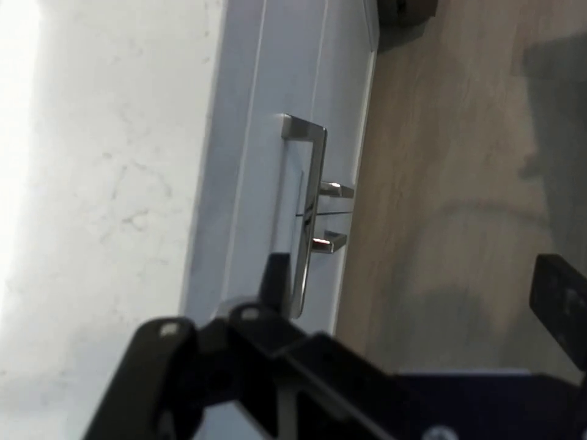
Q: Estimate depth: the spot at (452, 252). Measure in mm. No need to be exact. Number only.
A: 1056
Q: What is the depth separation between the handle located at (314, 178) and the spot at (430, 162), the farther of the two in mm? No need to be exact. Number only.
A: 749
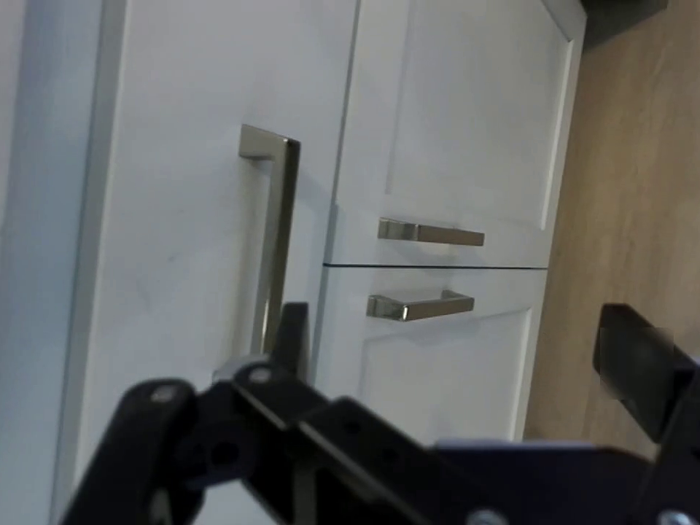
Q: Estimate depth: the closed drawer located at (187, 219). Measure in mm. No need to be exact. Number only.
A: 261
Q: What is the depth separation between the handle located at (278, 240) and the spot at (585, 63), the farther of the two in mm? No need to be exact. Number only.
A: 671
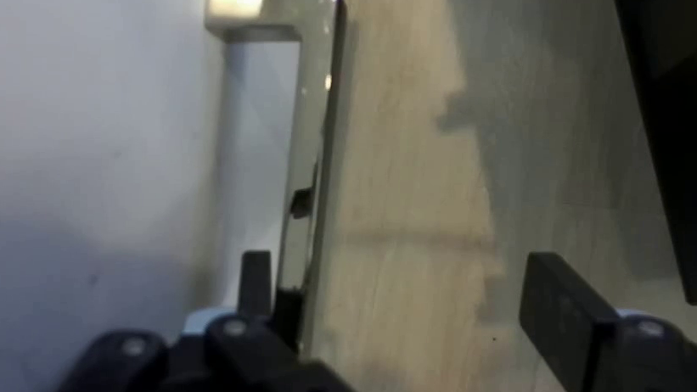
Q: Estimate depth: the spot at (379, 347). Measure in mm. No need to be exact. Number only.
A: 937
